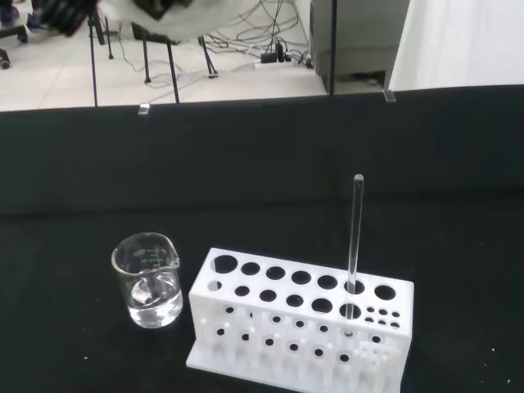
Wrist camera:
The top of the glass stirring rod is 24.3cm above the table.
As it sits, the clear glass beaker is 9.9cm tall.
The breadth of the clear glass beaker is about 6.4cm.
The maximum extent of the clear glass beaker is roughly 11.2cm.
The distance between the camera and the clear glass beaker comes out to 60.9cm.
